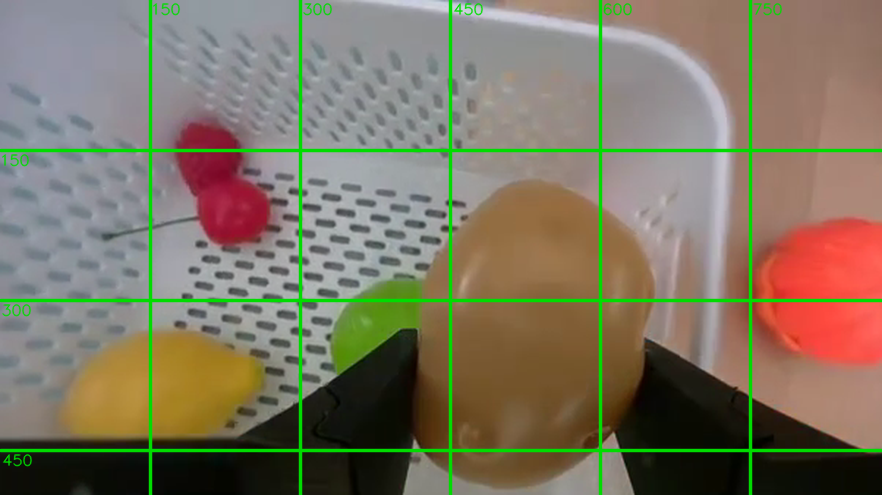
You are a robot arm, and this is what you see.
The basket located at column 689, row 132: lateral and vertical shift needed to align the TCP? 4.5 centimeters right; 4.7 centimeters up
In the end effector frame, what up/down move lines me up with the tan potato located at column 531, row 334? 2.2 centimeters up
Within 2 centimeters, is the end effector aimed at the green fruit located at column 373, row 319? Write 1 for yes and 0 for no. 0
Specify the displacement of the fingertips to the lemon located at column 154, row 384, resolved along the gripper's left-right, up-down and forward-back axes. 10.8 centimeters left; 2.7 centimeters down; 2.6 centimeters forward
